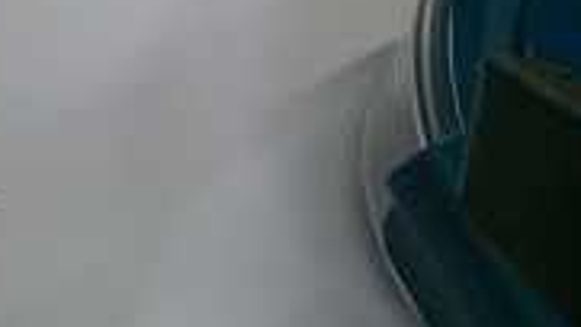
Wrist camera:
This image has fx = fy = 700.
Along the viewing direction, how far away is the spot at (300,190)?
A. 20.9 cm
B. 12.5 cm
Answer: A. 20.9 cm
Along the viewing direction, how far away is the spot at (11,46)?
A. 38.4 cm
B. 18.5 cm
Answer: B. 18.5 cm
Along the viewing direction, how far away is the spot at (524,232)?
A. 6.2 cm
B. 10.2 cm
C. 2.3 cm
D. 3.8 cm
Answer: B. 10.2 cm
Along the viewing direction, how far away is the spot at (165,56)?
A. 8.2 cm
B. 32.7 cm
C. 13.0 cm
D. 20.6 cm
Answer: D. 20.6 cm
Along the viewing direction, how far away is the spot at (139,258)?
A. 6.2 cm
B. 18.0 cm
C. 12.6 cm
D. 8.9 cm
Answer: B. 18.0 cm
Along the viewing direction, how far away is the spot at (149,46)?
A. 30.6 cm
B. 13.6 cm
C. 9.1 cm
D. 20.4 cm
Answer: D. 20.4 cm
